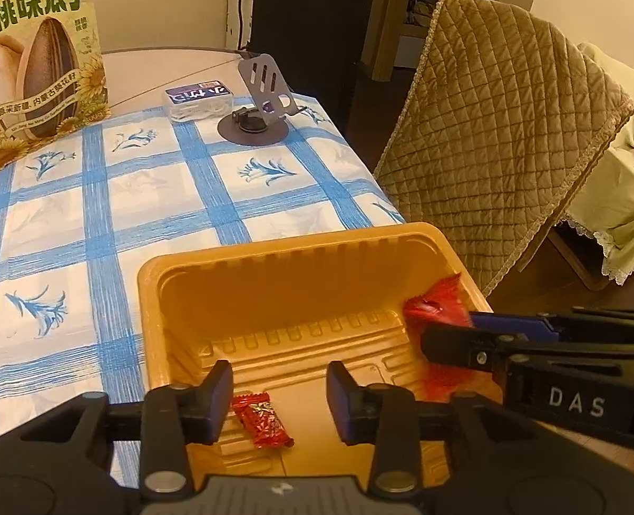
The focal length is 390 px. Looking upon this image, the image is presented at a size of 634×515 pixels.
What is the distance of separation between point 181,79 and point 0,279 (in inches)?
16.38

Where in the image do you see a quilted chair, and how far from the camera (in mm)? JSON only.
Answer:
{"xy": [502, 140], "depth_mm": 649}

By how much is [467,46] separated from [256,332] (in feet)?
2.233

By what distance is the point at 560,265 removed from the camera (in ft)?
5.168

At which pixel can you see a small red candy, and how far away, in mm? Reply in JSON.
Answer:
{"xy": [262, 419], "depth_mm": 221}

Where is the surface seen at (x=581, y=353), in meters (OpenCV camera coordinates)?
(0.097, 0.033, 0.117)

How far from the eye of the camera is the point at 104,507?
4.6 centimetres

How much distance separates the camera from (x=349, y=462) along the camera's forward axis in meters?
0.227

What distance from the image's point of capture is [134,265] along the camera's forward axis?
0.989ft

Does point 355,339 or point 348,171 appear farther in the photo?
point 348,171

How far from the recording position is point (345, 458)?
0.750 ft

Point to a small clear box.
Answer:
[199, 98]

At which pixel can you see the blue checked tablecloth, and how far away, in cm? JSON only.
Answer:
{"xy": [28, 235], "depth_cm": 30.2}

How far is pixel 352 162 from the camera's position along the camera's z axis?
1.506 feet

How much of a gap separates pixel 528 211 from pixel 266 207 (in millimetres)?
504

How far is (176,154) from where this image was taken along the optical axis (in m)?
0.414

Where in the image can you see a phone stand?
(257, 108)

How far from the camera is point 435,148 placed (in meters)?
0.789

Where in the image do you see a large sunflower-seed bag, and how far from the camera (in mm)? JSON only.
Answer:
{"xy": [22, 56], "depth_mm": 304}

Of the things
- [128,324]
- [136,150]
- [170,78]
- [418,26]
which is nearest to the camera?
[128,324]

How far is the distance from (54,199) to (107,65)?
38.1cm

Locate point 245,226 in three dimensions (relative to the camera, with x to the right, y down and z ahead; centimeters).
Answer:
(-6.5, -2.8, 35.1)

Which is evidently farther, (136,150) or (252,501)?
(136,150)
